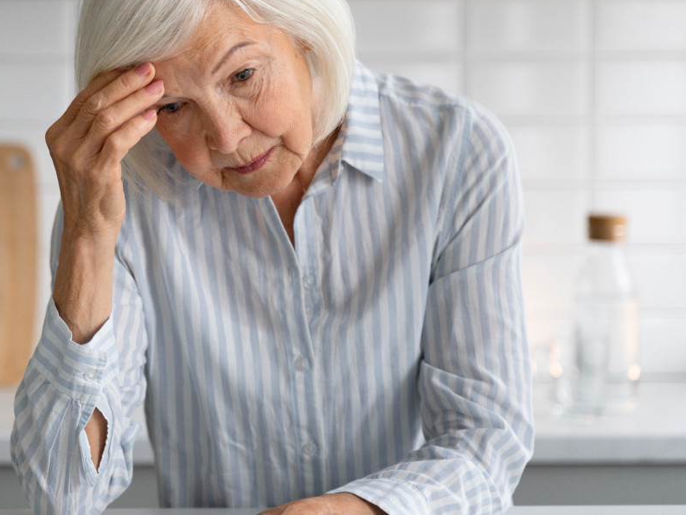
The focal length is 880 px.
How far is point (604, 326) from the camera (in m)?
1.657
